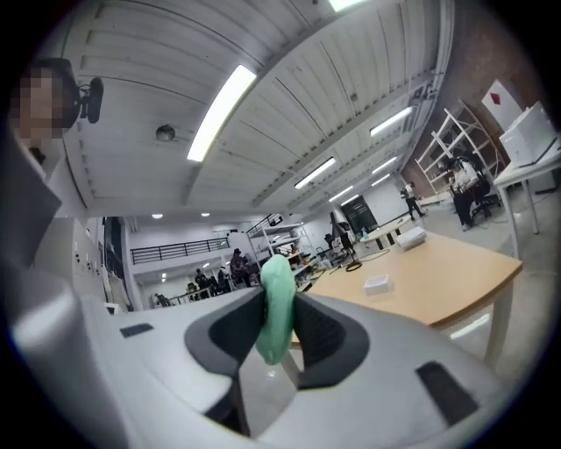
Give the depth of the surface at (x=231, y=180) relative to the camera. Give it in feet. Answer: 9.2 feet
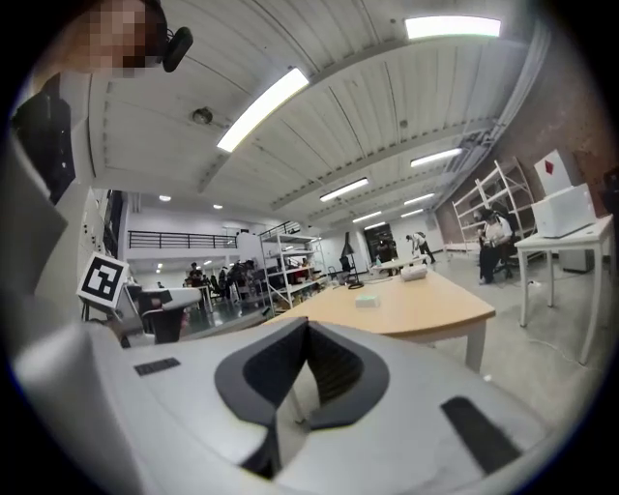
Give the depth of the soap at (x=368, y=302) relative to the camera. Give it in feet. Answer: 2.3 feet
